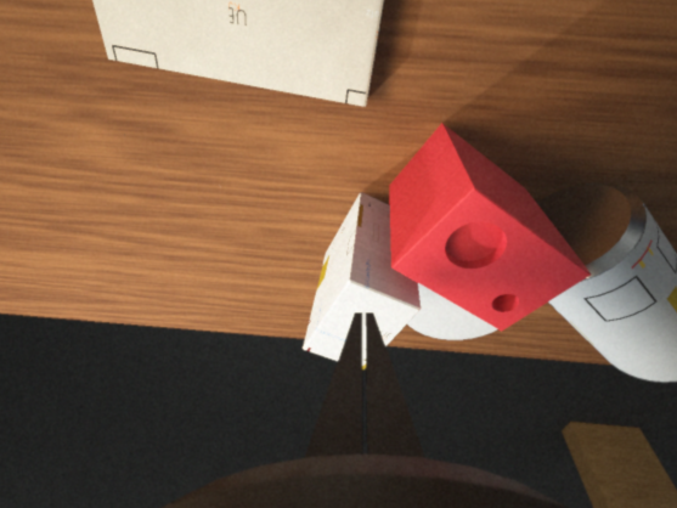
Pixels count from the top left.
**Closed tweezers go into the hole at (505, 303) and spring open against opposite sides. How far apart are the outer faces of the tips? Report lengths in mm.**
12

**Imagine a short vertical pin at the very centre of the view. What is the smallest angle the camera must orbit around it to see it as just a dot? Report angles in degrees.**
40

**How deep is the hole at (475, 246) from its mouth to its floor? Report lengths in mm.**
5

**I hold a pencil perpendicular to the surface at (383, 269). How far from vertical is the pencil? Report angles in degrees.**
90

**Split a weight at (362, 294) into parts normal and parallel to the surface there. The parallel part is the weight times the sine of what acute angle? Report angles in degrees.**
1

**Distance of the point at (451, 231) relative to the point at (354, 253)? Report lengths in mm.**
49

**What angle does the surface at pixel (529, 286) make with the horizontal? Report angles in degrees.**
0

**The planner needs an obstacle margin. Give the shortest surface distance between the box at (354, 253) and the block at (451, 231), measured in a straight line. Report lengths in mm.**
9

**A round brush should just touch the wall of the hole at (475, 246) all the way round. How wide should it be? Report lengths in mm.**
24

